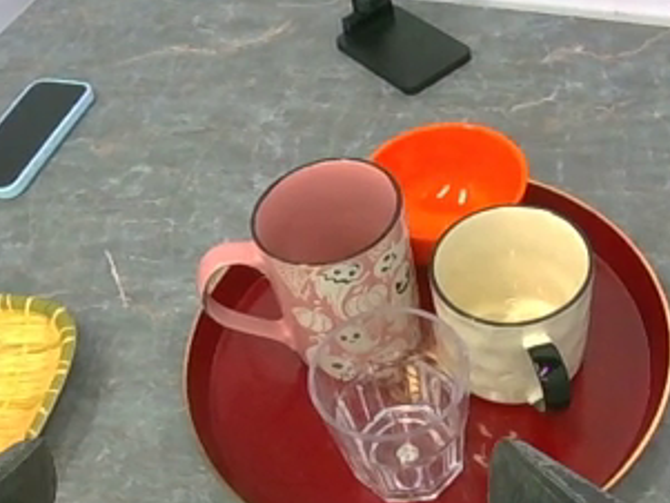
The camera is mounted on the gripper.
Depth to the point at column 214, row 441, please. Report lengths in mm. 534mm
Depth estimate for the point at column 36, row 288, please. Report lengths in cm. 68.2cm
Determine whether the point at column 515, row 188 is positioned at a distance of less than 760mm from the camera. Yes
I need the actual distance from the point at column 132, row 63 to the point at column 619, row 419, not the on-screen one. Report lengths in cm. 59.3cm
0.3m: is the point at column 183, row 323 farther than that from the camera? Yes
